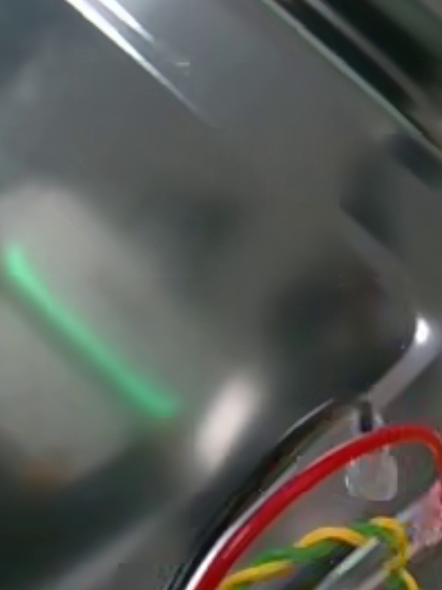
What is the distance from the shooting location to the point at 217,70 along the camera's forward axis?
0.222 m

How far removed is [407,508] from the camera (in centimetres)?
22.6

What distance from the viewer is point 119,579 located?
0.245 metres

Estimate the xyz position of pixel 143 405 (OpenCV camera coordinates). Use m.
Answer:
(-0.021, 0.030, 0.237)

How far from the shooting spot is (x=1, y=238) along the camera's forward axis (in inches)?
9.38

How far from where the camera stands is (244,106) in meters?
0.222

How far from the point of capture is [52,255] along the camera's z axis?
236 millimetres

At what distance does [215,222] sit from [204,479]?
0.225 ft

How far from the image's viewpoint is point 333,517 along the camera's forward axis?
0.230 metres

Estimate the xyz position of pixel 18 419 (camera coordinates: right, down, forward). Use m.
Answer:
(-0.057, 0.035, 0.244)

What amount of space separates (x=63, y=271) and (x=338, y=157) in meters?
0.076

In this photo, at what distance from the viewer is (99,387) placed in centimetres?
23.9

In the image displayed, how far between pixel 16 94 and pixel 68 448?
95mm

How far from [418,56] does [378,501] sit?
0.106 m

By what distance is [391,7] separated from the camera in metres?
0.198

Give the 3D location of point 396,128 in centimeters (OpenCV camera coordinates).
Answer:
(4.0, -3.8, 21.6)

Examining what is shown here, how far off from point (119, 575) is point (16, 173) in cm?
11.6
